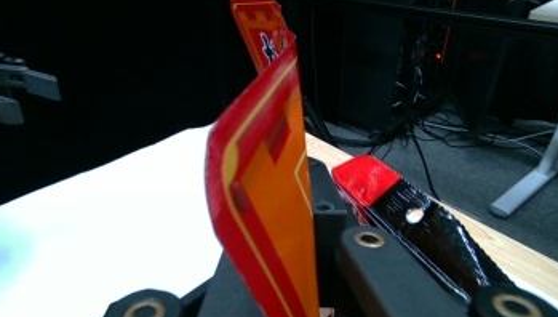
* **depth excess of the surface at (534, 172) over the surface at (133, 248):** 3.6 feet
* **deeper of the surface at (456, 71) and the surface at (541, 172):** the surface at (456, 71)
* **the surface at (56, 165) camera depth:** 4.2 feet
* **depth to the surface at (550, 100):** 5.8 feet
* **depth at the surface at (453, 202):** 4.8 feet
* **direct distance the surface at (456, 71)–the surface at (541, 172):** 2.3 feet
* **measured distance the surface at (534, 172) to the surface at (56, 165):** 6.5 feet
